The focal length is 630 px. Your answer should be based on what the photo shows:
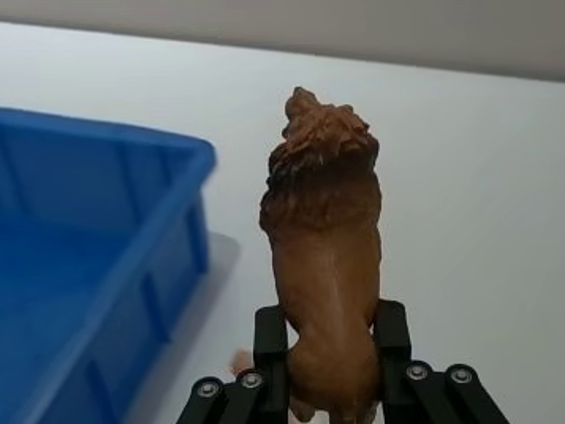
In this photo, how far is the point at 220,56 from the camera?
521 mm

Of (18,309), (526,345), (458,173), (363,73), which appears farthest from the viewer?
(363,73)

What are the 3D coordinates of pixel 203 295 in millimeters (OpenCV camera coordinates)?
(-41, 43, 333)

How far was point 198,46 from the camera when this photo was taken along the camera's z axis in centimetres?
53.5

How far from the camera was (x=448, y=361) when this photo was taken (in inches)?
11.73

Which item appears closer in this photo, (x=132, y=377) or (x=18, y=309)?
(x=132, y=377)

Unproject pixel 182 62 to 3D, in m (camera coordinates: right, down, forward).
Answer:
(-0.083, -0.125, 0.514)

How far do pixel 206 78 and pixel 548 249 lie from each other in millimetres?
288

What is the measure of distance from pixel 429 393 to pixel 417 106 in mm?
336

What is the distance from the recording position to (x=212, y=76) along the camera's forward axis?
49.7 cm

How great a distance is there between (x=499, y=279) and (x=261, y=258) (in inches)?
5.10

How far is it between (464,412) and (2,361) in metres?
0.239

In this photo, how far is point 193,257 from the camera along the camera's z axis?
0.327 m

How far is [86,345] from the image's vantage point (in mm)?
224

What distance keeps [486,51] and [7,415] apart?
41.2 cm

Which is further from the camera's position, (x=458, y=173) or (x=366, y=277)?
(x=458, y=173)

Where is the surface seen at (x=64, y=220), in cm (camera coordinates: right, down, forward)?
(-12.5, 0.5, 36.6)

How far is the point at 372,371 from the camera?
15.9 cm

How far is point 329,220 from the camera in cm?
16.5

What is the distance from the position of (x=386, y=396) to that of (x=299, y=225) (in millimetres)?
48

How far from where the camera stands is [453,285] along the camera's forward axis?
0.332 metres

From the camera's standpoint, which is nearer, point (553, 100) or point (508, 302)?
point (508, 302)

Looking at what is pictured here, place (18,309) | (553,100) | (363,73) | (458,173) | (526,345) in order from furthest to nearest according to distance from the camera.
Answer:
(363,73), (553,100), (458,173), (18,309), (526,345)
